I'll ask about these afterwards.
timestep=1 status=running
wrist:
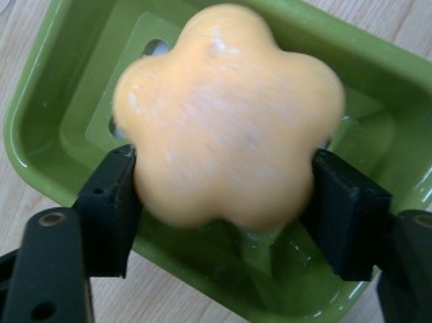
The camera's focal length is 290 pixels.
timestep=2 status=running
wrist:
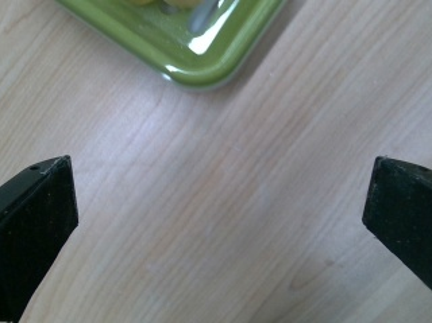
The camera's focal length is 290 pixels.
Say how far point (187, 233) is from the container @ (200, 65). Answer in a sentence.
The distance of point (187, 233) from the container @ (200, 65) is about 9.6 centimetres.
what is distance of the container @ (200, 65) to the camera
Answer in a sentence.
The z-distance from the camera to the container @ (200, 65) is 13.3 centimetres.
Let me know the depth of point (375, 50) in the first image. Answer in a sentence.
Along the camera's viewing axis, point (375, 50) in the first image is 8.2 centimetres out.
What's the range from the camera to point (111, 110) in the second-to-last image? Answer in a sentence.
Relative to the camera, point (111, 110) in the second-to-last image sits at a depth of 12.2 centimetres.
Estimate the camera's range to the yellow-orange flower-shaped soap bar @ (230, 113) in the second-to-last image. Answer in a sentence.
In camera coordinates, the yellow-orange flower-shaped soap bar @ (230, 113) in the second-to-last image has a depth of 7.3 centimetres.
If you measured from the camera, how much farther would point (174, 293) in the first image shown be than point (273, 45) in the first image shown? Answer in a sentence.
The depth of point (174, 293) in the first image shown exceeds that of point (273, 45) in the first image shown by 5.6 centimetres.
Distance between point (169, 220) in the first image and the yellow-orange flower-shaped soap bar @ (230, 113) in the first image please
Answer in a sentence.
The Euclidean distance from point (169, 220) in the first image to the yellow-orange flower-shaped soap bar @ (230, 113) in the first image measures 3.2 centimetres.
